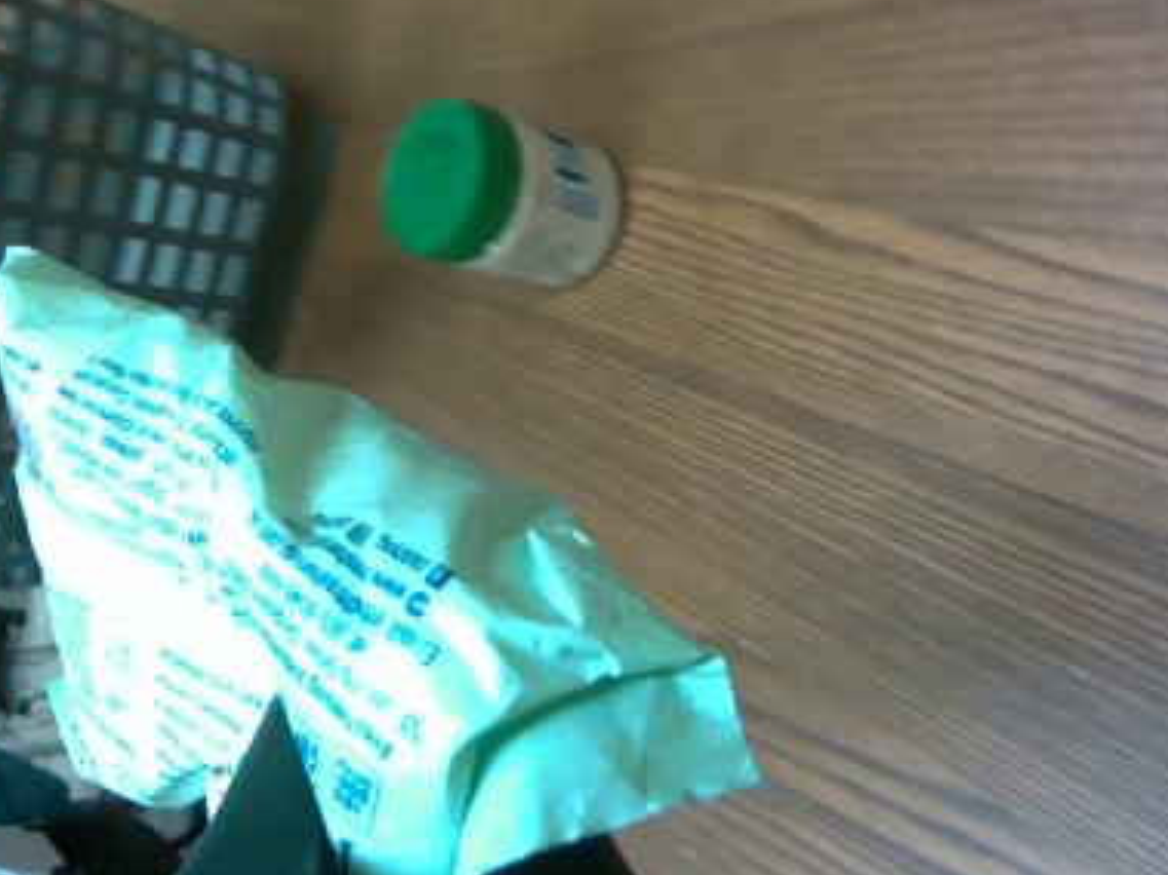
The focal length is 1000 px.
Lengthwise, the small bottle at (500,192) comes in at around 9.9 centimetres.
